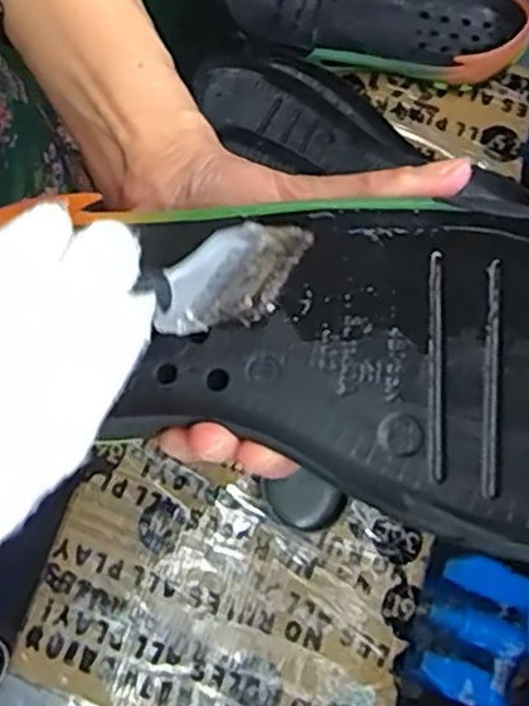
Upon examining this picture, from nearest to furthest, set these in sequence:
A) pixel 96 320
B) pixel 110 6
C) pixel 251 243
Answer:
pixel 96 320 < pixel 251 243 < pixel 110 6

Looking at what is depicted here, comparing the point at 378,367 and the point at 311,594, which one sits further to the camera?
the point at 311,594

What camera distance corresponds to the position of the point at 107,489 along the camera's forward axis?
0.55 metres

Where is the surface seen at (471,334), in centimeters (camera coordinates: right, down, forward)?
(6.4, -0.8, 25.7)

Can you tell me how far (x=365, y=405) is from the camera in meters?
0.26

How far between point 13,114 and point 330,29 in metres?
0.29

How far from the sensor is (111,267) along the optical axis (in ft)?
0.72

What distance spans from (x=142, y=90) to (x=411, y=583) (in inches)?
15.78

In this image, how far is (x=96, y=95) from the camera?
30.0 cm

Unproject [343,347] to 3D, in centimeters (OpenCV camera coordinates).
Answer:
(2.5, -0.4, 26.4)

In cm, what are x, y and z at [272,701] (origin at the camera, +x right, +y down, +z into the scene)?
(0.1, 22.0, 54.4)

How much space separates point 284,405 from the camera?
25.7 centimetres

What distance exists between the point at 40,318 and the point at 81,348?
15 millimetres

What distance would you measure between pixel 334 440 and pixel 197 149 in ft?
0.41

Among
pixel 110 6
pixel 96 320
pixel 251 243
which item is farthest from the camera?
pixel 110 6

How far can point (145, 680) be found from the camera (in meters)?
0.53

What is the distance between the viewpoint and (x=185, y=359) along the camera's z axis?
10.59 inches

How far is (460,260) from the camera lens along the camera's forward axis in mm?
259

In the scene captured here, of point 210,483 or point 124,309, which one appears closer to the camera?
point 124,309

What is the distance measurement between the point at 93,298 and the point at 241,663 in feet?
1.29

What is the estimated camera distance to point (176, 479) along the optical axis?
555 mm

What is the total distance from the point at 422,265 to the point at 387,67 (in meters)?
0.42

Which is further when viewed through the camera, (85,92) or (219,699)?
(219,699)
